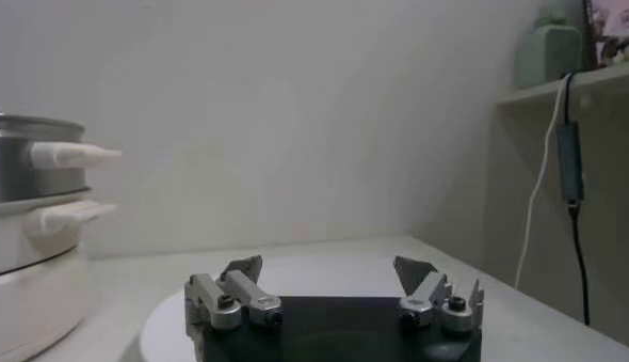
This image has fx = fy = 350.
Q1. I want to know how far the steamer seen at (11, 164) is from the camera.
A1. Along the camera's viewing axis, the steamer seen at (11, 164) is 28.7 centimeters out.

Q2. does the plate seen at (172, 315) sit further than 20 centimeters away from the lens
Answer yes or no.
A2. yes

Q3. the spot at (617, 231) further from lens than the spot at (41, 64)
Answer yes or no.
A3. yes

Q4. I'd like the distance from the camera to the spot at (576, 0).
A4. The estimated depth of the spot at (576, 0) from the camera is 77.5 centimeters.

